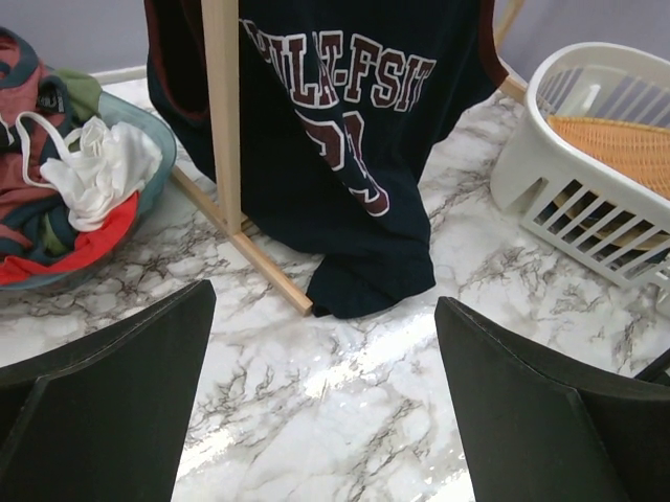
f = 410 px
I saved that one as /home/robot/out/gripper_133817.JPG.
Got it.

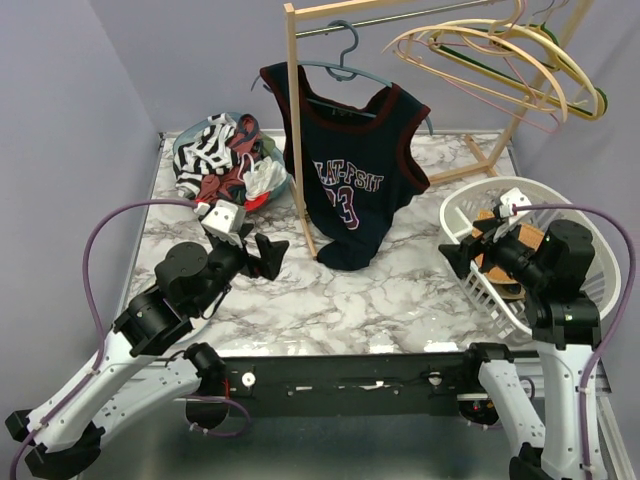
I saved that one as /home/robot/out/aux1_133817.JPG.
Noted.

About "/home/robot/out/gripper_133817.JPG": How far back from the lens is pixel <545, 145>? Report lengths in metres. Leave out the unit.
0.474
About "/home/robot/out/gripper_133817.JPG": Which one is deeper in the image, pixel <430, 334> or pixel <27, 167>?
pixel <430, 334>
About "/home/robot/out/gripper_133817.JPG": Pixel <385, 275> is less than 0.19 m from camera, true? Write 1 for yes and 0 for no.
0
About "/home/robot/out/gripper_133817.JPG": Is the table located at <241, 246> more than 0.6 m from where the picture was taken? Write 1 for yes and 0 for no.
0
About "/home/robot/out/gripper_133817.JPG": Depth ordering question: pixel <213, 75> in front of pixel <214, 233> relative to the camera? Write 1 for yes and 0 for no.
1
